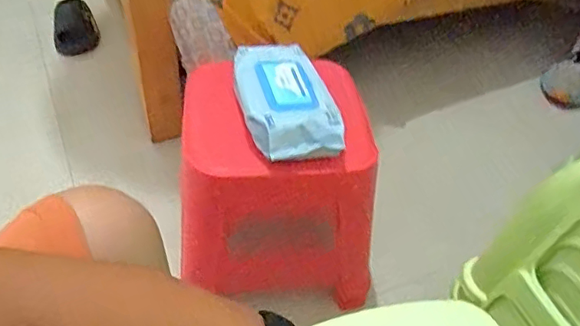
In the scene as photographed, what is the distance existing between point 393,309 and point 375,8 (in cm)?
74.3

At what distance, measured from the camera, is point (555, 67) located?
1387 millimetres

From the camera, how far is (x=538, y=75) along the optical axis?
54.26 inches

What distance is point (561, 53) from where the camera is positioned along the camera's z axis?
1.387 metres

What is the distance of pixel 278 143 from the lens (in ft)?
2.097

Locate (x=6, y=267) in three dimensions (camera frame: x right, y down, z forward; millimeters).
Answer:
(-136, 50, 257)

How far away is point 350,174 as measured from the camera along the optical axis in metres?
0.676

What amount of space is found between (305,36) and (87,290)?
86.0 centimetres

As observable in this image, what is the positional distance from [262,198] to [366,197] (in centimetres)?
13.6

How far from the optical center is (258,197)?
67.9 cm

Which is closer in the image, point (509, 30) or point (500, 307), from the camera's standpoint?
point (500, 307)

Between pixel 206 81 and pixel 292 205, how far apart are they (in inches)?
8.48

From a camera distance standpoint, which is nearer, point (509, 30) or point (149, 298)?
point (149, 298)

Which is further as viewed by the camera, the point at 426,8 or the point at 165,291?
the point at 426,8

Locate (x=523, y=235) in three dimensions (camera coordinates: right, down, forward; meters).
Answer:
(0.282, 0.087, 0.658)

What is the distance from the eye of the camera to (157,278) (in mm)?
284

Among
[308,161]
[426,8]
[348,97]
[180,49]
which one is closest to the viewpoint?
[308,161]

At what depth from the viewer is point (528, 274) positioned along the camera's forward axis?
0.660 meters

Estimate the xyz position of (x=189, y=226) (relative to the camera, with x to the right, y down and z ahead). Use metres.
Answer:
(-0.128, 0.081, 0.690)

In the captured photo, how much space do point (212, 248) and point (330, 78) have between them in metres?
0.293

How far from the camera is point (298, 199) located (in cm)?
69.0

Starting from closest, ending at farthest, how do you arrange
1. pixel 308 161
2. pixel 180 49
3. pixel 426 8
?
pixel 308 161, pixel 180 49, pixel 426 8

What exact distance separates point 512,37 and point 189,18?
2.821 feet
